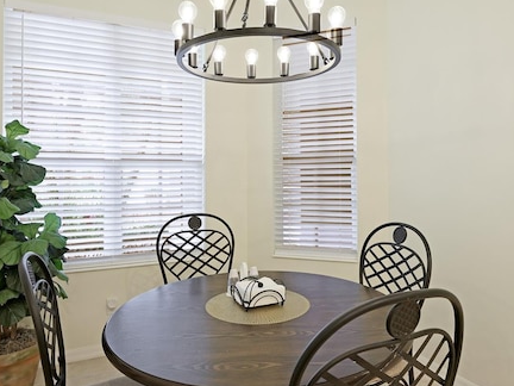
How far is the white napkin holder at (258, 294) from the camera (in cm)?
179.8
